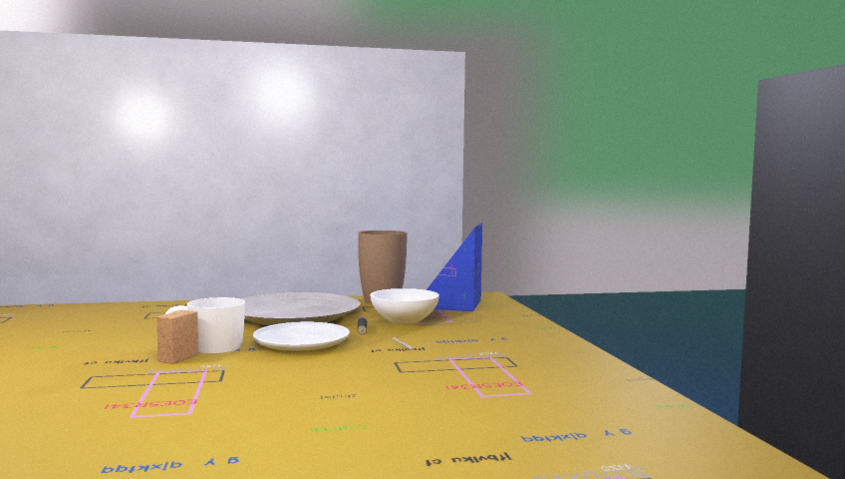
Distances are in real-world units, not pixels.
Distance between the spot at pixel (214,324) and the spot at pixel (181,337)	0.05m
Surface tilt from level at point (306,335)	1 degree
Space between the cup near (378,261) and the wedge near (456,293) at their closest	0.03m
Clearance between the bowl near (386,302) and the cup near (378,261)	0.08m
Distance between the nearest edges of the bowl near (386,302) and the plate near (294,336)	0.08m
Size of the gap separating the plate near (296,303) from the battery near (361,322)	0.03m
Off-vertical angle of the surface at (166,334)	0 degrees
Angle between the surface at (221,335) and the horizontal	85 degrees
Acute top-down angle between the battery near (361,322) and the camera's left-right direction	86 degrees
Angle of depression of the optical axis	6 degrees
